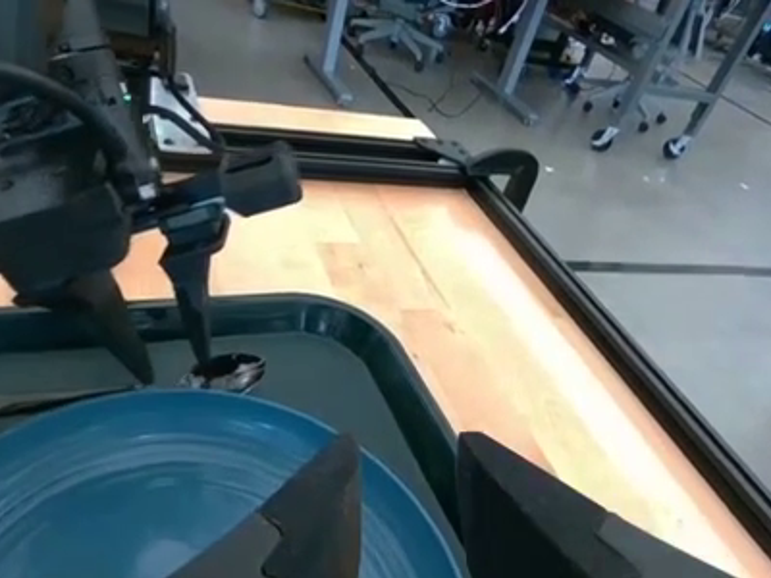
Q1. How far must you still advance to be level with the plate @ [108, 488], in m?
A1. 0.161m

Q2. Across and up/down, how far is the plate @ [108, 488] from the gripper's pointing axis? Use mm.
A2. left by 126mm, then down by 112mm

